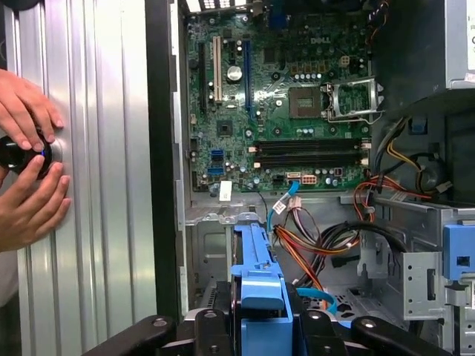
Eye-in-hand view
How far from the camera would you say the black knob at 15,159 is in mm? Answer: About 381 mm from the camera.
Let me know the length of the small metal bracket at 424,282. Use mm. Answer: Roughly 60 mm.
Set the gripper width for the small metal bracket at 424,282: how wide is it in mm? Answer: I'd say 35 mm.
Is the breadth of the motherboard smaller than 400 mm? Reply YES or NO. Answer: YES.
